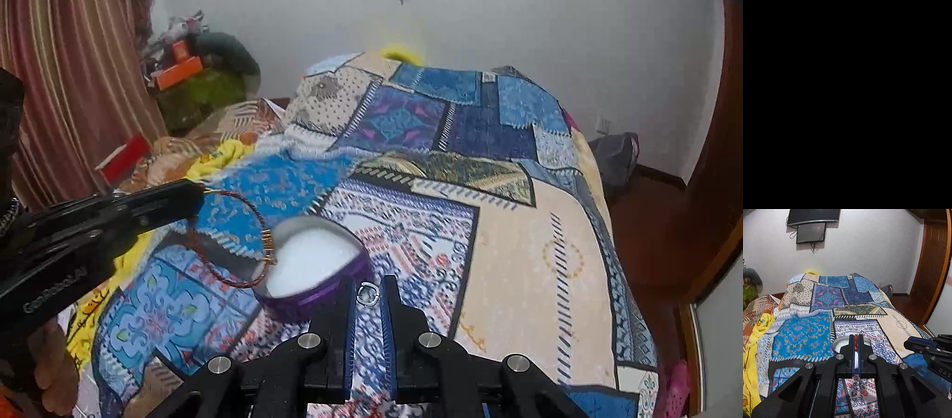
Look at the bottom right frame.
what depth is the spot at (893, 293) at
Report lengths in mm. About 1941 millimetres
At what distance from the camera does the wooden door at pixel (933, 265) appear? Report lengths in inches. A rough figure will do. About 44 inches
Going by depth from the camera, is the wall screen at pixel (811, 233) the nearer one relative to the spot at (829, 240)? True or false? True
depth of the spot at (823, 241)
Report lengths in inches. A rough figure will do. About 43 inches
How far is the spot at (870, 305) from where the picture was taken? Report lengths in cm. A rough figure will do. About 53 centimetres
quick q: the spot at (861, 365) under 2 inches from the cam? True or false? False
